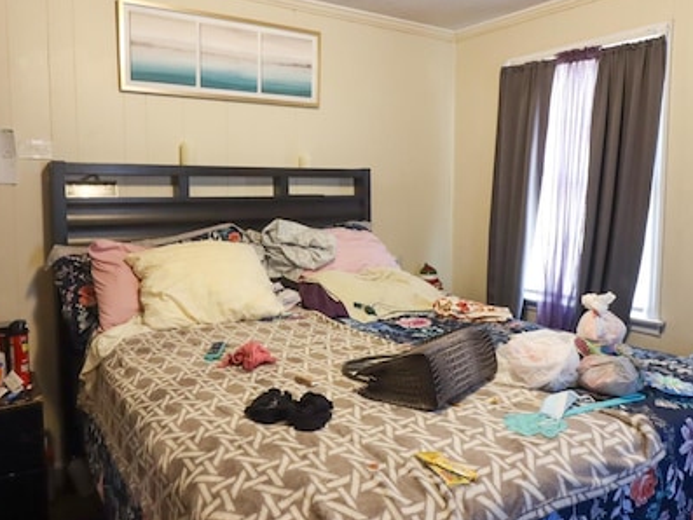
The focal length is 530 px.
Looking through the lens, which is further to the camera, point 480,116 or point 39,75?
point 480,116

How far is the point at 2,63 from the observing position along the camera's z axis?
2243 millimetres

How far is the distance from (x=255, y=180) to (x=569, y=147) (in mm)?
1776

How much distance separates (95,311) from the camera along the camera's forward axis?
218 centimetres

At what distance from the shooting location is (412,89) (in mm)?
3500

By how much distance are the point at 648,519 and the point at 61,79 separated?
2.69m

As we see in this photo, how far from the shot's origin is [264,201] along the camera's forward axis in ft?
9.39

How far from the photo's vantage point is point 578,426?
1.27m

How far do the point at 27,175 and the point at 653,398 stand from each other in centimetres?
253

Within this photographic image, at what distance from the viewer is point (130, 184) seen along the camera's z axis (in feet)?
8.55

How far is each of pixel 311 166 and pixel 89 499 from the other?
1995 mm

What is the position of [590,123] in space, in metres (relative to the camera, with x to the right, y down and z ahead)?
(1.31, -0.74, 2.84)

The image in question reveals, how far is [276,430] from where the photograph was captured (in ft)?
4.06

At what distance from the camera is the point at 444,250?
12.3ft

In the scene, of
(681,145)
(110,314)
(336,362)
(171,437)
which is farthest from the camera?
(681,145)

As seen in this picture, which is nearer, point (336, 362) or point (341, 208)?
point (336, 362)

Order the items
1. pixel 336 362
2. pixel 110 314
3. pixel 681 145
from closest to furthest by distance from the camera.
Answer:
pixel 336 362 → pixel 110 314 → pixel 681 145

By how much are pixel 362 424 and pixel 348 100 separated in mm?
2398

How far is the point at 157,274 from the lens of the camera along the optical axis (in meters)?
2.14

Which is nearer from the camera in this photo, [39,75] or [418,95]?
[39,75]

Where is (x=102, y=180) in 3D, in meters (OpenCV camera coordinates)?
(-1.16, -0.38, 2.50)

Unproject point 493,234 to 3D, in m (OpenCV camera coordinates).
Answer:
(0.92, -0.17, 3.37)

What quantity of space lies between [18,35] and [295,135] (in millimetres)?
1419
